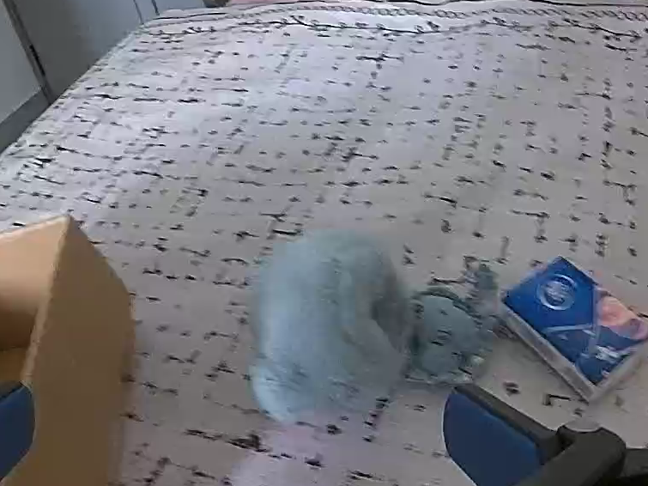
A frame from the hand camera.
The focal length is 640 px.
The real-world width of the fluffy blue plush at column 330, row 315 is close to 7.7 cm.
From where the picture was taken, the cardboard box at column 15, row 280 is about 39.0 cm away.
